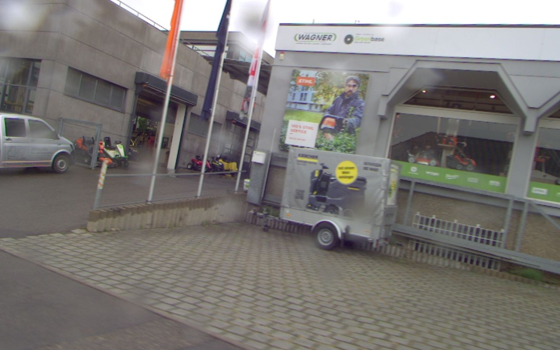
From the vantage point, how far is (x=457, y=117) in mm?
12642

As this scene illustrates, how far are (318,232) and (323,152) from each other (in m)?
1.96

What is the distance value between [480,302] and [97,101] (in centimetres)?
1873

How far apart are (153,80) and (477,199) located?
1684 centimetres

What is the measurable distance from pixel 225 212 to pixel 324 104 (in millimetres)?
4420

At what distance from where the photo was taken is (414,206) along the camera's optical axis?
12.7m

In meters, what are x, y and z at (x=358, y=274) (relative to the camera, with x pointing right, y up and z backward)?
(1.45, -1.79, -8.38)

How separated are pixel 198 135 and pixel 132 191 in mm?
15465

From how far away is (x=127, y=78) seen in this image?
868 inches

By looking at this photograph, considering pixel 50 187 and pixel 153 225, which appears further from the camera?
pixel 50 187

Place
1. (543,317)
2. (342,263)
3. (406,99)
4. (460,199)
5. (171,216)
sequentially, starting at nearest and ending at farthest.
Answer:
1. (543,317)
2. (342,263)
3. (171,216)
4. (460,199)
5. (406,99)

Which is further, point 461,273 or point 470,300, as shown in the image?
point 461,273

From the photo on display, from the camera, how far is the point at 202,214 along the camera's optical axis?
1186 centimetres

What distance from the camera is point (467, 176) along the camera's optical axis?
40.7ft

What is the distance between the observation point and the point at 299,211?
1159 centimetres

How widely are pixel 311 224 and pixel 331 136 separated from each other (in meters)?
3.26

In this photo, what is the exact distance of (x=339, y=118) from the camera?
44.4 feet

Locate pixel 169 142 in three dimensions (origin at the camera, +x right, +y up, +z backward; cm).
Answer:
(-735, 208, -2890)

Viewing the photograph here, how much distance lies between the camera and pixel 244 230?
1241 centimetres

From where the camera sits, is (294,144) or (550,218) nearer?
(550,218)

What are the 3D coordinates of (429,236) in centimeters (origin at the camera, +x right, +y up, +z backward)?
(398, -159, -1213)

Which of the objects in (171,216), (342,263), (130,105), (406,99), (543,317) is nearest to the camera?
(543,317)

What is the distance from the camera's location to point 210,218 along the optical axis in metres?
12.2
